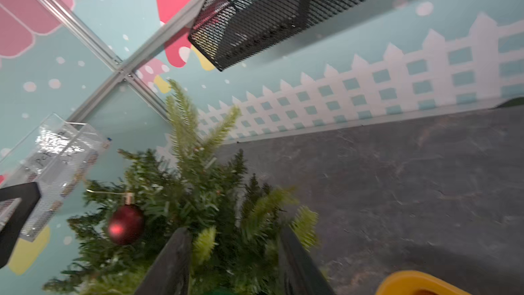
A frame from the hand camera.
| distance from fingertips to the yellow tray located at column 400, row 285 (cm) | 32.0 |
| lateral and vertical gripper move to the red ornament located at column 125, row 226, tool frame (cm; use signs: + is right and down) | [-8.5, 5.9] |
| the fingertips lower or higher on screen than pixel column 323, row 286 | higher |
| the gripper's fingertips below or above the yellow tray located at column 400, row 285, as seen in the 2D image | above |
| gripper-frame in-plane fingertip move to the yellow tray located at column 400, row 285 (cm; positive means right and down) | [20.8, 21.9] |
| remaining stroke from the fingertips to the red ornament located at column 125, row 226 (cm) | 5.6 |
